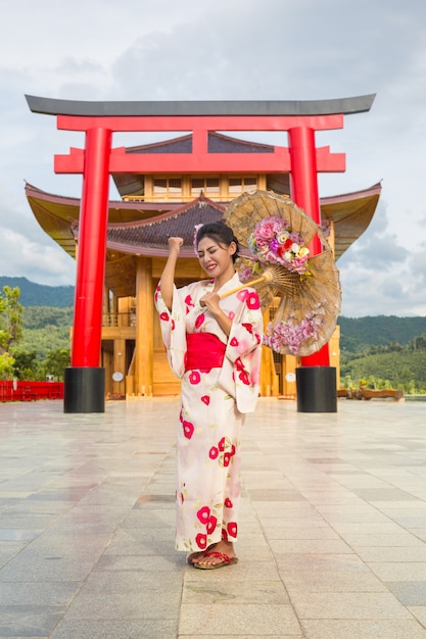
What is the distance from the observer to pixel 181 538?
10.2ft

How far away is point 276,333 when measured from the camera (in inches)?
175

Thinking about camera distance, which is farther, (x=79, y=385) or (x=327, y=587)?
(x=79, y=385)

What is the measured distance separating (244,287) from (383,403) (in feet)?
69.1

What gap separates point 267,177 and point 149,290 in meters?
7.03

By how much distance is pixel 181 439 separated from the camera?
321cm

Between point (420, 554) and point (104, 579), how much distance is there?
1505mm

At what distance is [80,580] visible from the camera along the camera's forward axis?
110 inches

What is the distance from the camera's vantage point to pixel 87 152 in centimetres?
1462

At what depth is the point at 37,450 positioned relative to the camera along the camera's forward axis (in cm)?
789

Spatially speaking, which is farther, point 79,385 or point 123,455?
point 79,385

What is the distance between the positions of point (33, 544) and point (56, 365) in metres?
35.9

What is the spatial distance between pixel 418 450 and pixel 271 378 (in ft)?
63.7

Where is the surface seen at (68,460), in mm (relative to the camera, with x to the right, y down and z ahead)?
(-1463, 1437, 6941)

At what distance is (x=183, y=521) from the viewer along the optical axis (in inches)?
123

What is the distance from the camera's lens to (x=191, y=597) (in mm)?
2580

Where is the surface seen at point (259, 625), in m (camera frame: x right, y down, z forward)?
(0.16, 1.01, 2.26)

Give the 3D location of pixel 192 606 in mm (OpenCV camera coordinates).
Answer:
(-74, 1036, 2461)

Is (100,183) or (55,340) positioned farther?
(55,340)

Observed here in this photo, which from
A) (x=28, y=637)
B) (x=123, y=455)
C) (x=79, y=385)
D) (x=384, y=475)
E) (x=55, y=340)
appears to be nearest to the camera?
(x=28, y=637)

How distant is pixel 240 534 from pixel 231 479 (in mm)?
645

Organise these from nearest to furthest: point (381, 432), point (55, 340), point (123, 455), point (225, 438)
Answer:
point (225, 438) → point (123, 455) → point (381, 432) → point (55, 340)

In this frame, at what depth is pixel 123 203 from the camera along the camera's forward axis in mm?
26547
